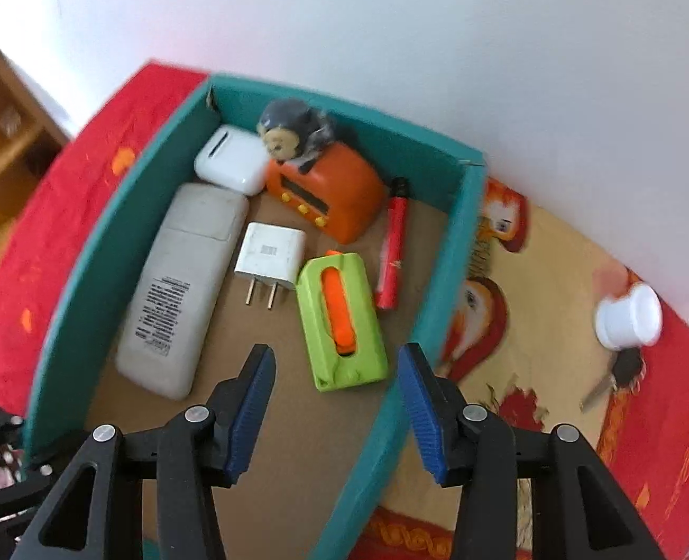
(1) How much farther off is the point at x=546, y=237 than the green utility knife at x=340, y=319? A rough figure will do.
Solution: about 4 cm
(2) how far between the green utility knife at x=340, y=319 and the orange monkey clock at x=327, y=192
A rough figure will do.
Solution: about 7 cm
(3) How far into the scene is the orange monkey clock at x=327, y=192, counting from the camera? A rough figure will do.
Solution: about 16 cm
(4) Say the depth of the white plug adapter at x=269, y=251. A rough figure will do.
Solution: about 18 cm
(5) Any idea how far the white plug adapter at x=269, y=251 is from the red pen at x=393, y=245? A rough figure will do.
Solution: about 7 cm
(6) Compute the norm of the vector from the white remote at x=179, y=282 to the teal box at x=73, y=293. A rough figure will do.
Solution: about 7 cm
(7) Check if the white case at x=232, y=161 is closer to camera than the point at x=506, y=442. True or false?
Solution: false
